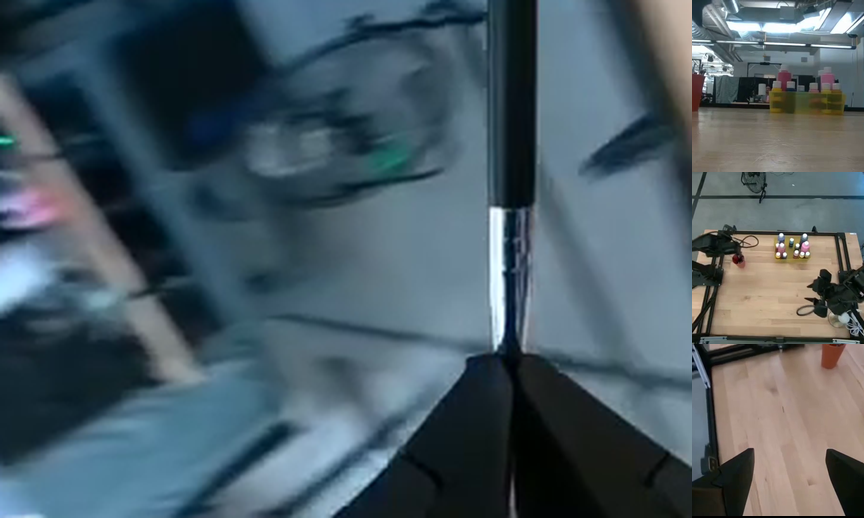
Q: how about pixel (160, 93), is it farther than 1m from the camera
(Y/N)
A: Y
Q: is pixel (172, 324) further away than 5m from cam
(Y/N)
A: N
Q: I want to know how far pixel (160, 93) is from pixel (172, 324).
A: 0.88m
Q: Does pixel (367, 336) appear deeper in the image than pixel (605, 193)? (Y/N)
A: Y
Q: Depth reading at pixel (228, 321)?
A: 3.09m
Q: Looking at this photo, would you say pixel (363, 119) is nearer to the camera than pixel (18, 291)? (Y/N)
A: Y
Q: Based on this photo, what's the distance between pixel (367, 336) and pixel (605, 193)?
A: 1.89m
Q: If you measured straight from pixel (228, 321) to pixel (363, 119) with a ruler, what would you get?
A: 1.43m
